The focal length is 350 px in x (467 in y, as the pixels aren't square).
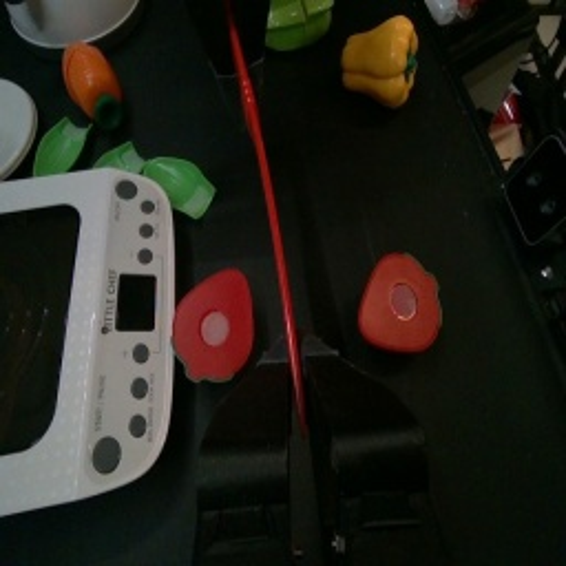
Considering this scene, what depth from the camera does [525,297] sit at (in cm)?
19.2

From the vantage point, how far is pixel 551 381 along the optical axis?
0.176 m

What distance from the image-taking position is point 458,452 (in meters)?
0.166

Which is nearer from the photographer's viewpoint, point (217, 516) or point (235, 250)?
point (217, 516)

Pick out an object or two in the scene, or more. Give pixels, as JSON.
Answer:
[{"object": "white scale", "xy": [67, 332]}]

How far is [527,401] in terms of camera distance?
174 mm

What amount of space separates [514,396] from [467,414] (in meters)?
0.026

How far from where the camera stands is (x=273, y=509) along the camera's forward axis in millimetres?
70

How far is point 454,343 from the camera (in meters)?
0.184

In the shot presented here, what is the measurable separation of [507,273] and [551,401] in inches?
2.18

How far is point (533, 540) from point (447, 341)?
74 millimetres

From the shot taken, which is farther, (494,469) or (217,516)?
(494,469)

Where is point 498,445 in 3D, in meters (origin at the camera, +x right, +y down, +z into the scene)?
(0.104, 0.058, 0.167)

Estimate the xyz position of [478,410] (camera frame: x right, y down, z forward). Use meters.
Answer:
(0.098, 0.047, 0.173)

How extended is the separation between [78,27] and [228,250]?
20.1 cm

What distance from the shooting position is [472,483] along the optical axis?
0.530 feet

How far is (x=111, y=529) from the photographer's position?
0.530 ft
